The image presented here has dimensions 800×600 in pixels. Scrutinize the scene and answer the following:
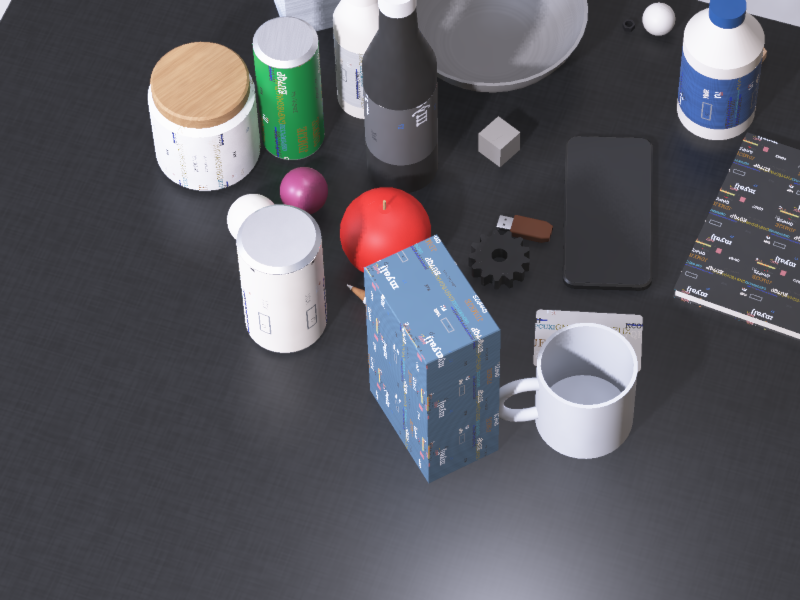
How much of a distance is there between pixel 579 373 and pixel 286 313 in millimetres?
239

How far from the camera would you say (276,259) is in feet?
7.52

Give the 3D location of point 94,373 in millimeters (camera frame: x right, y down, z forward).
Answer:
(-245, 59, 2382)

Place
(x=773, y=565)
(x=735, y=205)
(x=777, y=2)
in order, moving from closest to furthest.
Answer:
(x=773, y=565)
(x=735, y=205)
(x=777, y=2)

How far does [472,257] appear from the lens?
2.42 meters

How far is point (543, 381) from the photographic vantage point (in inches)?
89.76

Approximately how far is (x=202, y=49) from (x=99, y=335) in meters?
0.25

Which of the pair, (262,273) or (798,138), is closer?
(262,273)

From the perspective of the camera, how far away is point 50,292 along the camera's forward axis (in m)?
2.42

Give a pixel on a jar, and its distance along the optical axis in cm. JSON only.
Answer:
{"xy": [204, 116], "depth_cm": 239.5}

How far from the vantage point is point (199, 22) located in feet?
8.45

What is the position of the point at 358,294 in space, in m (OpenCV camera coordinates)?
(-0.034, -0.004, 2.410)

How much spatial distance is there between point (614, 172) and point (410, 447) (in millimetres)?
315

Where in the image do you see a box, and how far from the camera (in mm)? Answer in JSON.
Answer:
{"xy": [433, 357], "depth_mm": 2175}

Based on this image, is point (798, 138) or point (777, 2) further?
point (777, 2)

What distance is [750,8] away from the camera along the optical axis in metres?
3.51

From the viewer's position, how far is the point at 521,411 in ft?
7.63

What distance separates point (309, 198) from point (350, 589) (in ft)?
1.14

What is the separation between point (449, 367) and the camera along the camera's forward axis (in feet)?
7.20
